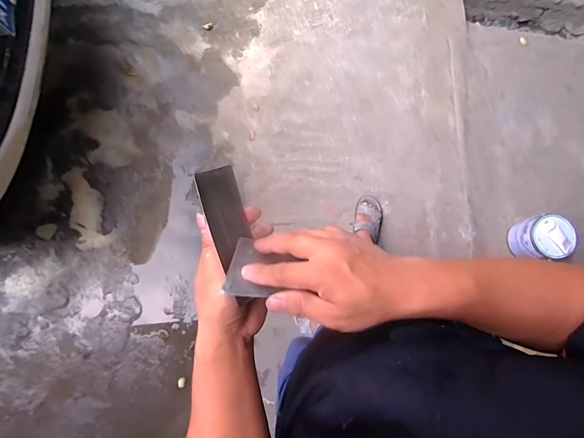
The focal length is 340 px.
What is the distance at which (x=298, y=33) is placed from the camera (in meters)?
1.671

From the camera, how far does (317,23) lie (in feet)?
5.457

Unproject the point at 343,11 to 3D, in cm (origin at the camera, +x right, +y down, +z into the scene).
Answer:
(26.2, -102.8, 164.8)

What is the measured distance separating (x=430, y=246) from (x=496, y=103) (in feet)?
2.557

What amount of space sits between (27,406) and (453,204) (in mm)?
1880

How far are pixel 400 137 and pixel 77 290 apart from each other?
1515 mm

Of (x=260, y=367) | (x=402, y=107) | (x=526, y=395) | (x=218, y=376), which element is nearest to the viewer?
(x=526, y=395)

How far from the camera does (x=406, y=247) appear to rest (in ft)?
4.430

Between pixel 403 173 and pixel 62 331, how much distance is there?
61.23 inches

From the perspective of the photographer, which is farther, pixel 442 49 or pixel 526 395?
pixel 442 49

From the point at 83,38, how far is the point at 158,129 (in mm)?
642

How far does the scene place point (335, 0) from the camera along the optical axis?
1.672 meters

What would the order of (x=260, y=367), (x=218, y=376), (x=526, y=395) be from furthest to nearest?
(x=260, y=367), (x=218, y=376), (x=526, y=395)

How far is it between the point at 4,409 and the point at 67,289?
0.482 m

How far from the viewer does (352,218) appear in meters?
1.404

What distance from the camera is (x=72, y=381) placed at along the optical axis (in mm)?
1418

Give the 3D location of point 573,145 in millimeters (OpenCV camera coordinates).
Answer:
(1259, -327, 1398)

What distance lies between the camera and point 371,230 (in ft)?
4.215

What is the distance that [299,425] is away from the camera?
0.323 m

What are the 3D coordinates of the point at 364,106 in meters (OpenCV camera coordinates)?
(0.337, -0.515, 1.511)

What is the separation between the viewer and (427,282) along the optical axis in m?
0.281

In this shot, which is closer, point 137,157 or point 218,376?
point 218,376

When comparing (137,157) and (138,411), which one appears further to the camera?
(137,157)
